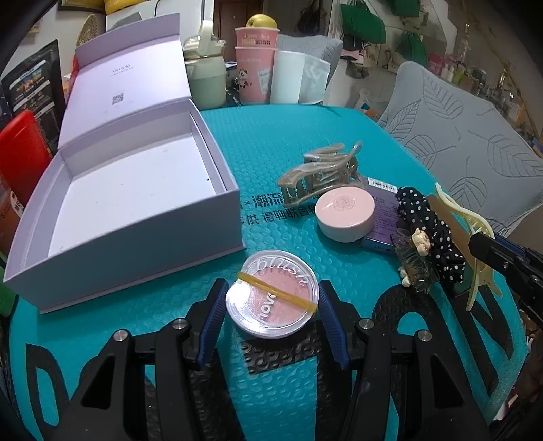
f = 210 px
Question: Which is farther from the spot the photo was taken from, the open lavender box near (135, 190) or the round blush compact near (271, 293)?
Answer: The open lavender box

Question: The pale green kettle near (207, 68) — depth?
Answer: Around 27.4 cm

Question: Which is at a greater distance from the camera, the polka-dot scrunchie near (427, 231) or the purple card near (384, 210)?
Answer: The purple card

Question: Compute the depth of the paper roll near (288, 77) in camera coordinates.
Answer: Around 32.6 cm

Question: Compare the pink round compact near (344, 213) with the teal mat near (271, 142): which one is closer to the camera?
Answer: The pink round compact

Question: How far from the camera would you say the spot at pixel (128, 308) is?
Answer: Around 11.8 cm

